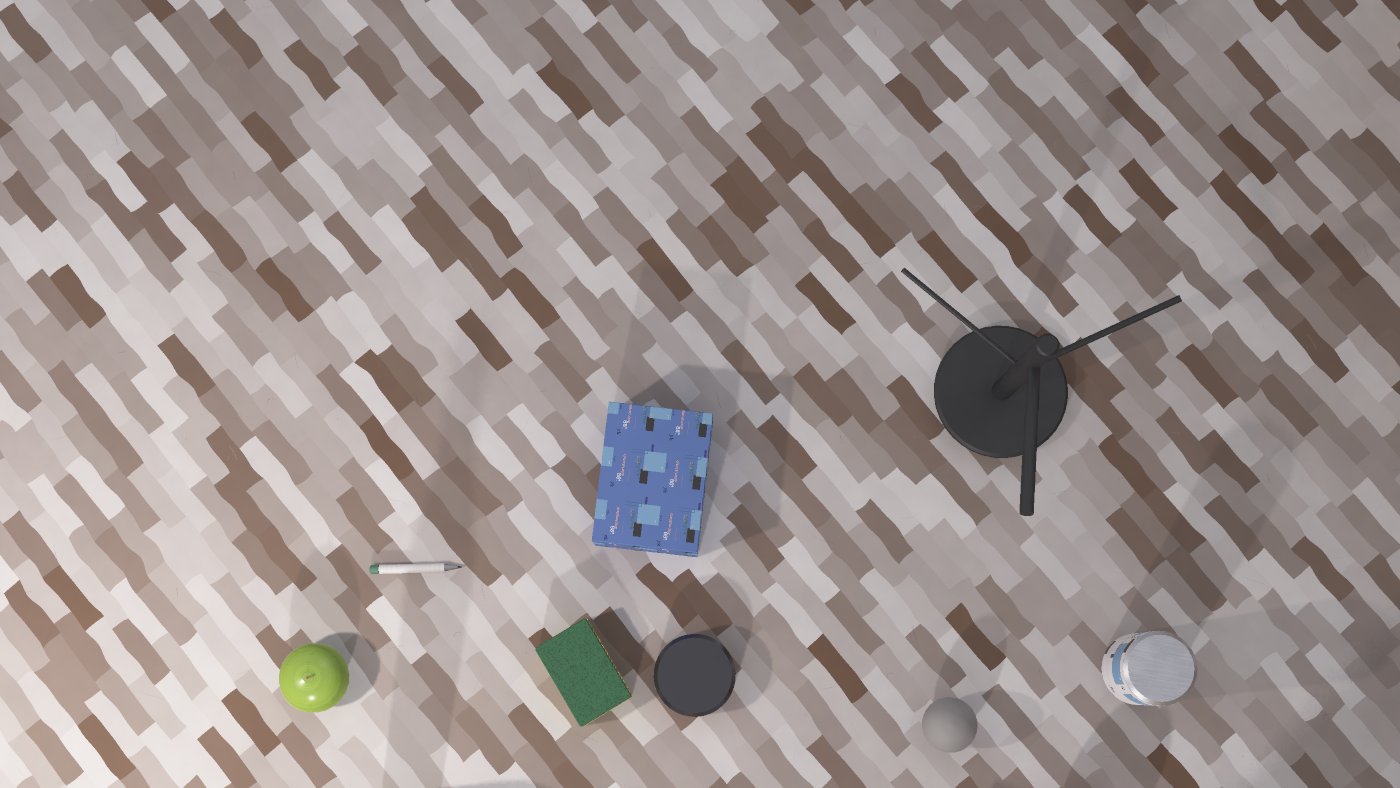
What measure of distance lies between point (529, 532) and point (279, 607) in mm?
275

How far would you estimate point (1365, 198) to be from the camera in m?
2.046

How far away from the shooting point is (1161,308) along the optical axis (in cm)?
183.5

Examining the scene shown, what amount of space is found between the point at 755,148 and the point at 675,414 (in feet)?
1.065

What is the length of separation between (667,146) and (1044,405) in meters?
0.497

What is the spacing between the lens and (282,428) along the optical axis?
2010 mm

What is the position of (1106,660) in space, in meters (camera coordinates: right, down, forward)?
(0.422, 0.277, 1.945)

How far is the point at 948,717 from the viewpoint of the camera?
1.907 meters

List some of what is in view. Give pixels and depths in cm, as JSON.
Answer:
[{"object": "sponge", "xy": [583, 672], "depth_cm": 193.2}, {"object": "can", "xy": [694, 675], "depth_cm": 193.4}]

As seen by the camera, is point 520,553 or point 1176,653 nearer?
point 1176,653

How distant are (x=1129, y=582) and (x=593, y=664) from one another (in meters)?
0.572

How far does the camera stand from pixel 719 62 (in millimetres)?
2071

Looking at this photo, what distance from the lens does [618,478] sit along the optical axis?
6.333 ft

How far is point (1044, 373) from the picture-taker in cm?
200.3

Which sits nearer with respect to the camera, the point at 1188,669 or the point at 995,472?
the point at 1188,669

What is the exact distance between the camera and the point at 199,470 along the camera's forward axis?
6.571 feet

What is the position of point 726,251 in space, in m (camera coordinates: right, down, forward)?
(0.029, -0.155, 2.039)
